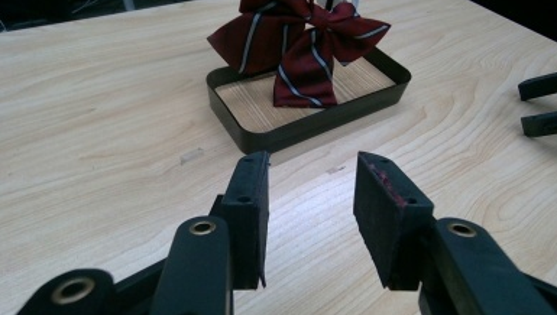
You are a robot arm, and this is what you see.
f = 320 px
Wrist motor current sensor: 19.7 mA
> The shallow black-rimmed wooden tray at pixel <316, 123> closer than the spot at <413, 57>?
yep
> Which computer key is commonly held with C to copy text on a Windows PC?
The Ctrl key
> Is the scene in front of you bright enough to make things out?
Yes, the scene is lit well enough to see the objects and the tabletop clearly.
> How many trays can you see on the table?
Just one
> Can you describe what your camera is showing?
My black gripper fingers are open over a light wood-grain table, with a dark red striped bow or tie in a shallow dark-rimmed tray ahead and part of another dark object at the right edge.
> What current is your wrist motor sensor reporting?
19.7 mA
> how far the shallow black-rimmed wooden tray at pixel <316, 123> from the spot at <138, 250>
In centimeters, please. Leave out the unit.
17.6
